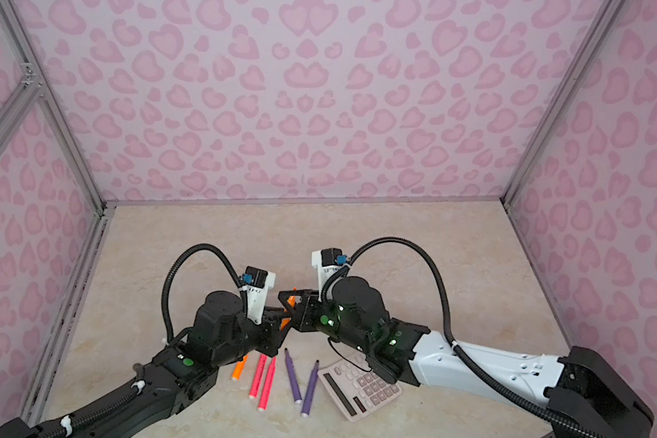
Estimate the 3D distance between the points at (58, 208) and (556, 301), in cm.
126.4
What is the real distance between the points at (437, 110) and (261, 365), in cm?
73.2
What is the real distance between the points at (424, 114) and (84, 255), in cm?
96.7
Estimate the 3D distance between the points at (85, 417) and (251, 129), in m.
0.787
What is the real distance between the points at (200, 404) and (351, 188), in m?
0.711
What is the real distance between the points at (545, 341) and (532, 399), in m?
0.585
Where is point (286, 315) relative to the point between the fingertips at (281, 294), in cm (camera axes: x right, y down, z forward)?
0.9, 3.3, -3.5
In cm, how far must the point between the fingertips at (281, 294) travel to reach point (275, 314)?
7.7
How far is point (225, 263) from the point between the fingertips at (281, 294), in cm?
16.0
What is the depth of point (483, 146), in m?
1.129
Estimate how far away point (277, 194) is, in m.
1.253
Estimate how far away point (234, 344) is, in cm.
66.5
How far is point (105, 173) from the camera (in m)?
1.187
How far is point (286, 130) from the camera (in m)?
1.096
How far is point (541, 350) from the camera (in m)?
0.946
